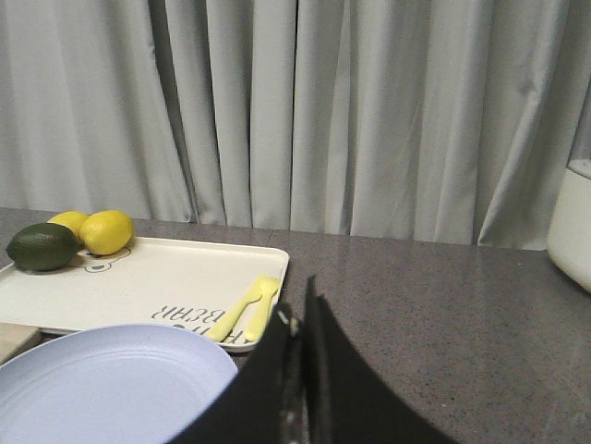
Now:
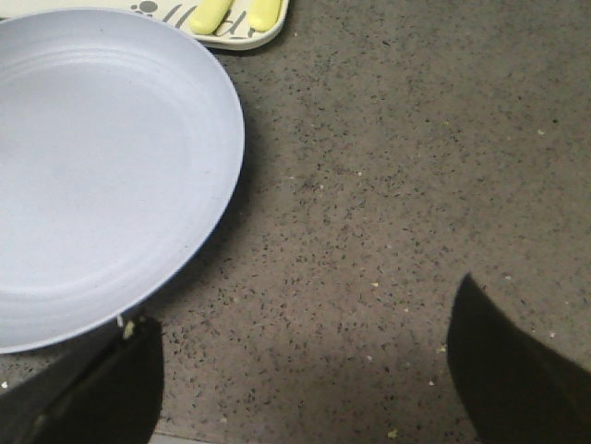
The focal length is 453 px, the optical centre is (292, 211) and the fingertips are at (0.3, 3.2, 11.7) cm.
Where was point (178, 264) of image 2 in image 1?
out of view
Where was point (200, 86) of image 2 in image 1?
[212, 370]
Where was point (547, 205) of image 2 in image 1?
out of view
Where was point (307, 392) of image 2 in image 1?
out of view
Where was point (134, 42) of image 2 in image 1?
[170, 344]
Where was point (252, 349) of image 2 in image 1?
out of view
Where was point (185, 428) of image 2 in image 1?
out of view
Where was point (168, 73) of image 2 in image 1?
[190, 363]
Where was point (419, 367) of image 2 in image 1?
out of view
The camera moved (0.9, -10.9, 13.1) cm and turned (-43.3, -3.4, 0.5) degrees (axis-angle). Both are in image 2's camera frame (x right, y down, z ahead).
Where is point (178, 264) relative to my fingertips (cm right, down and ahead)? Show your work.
Match in image 1: out of view, so can't triangulate
Depth ≈ 22.2 cm
Right of the camera = (x − centre x) × depth ÷ focal length = (178 − 292) × 22.2 ÷ 453 = -5.6 cm
Down from the camera = (y − centre y) × depth ÷ focal length = (264 − 211) × 22.2 ÷ 453 = 2.6 cm
Offset = (right, down, depth) − fingertips = (-5.6, 2.6, 22.2) − (0.3, 3.2, 11.7) = (-5.9, -0.6, 10.5) cm
Between the fingers? no
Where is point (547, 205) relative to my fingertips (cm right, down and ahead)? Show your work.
Match in image 1: out of view, so can't triangulate
Depth ≈ 27.0 cm
Right of the camera ≈ 15.0 cm
Down from the camera ≈ -0.3 cm
Offset = (right, down, depth) − fingertips = (15.0, -0.3, 27.0) − (0.3, 3.2, 11.7) = (14.7, -3.5, 15.3) cm
Between the fingers? no
